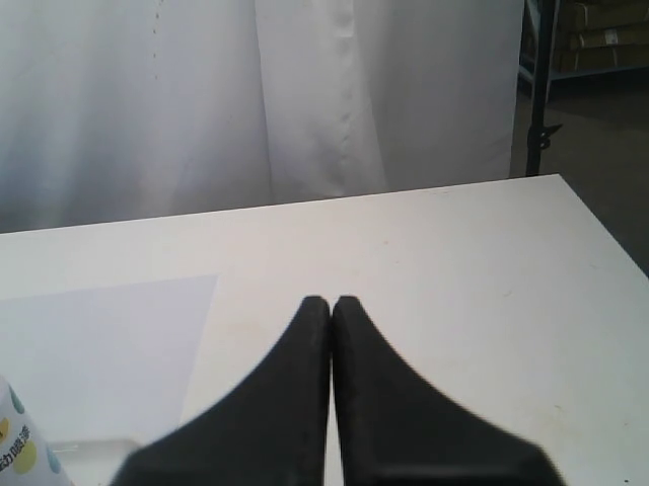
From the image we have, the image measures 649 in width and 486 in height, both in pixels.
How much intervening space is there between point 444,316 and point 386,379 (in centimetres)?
40.3

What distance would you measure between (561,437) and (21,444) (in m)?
0.34

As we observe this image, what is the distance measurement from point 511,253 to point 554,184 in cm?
17.1

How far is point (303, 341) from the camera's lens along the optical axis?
0.09m

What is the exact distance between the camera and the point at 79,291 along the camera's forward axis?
1.813 feet

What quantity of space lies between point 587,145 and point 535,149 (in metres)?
1.96

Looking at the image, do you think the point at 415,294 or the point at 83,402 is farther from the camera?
the point at 415,294

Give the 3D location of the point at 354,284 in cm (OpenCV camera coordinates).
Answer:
(3.2, 6.4, 51.6)

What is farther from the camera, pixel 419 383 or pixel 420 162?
pixel 420 162

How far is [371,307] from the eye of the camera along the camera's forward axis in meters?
0.48

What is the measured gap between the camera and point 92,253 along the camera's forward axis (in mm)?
618

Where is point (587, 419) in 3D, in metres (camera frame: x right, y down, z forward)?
(0.188, 0.141, 0.360)

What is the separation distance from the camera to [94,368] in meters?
0.45

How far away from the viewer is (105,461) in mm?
368

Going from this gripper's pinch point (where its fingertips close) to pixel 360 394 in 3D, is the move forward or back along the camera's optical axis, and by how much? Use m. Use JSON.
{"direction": "back", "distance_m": 0.047}

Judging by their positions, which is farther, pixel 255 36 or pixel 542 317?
pixel 255 36

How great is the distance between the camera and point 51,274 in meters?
0.58

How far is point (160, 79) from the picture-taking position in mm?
760

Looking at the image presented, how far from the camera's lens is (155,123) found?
788mm

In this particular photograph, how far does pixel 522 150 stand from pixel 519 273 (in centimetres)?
57.4

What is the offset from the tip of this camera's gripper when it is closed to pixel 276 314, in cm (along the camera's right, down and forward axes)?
(-4.8, 5.6, 36.8)

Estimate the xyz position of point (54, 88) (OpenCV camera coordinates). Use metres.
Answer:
(-0.409, -0.204, 0.767)

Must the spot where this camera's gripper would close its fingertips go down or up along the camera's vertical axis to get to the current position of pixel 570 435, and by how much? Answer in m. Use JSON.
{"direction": "down", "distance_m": 0.115}

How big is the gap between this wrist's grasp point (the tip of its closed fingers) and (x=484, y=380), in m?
0.32

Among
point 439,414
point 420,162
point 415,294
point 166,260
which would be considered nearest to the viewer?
point 439,414

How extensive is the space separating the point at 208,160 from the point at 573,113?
9.136 ft

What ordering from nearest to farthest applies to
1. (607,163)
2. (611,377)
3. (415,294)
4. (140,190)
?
(611,377)
(415,294)
(140,190)
(607,163)
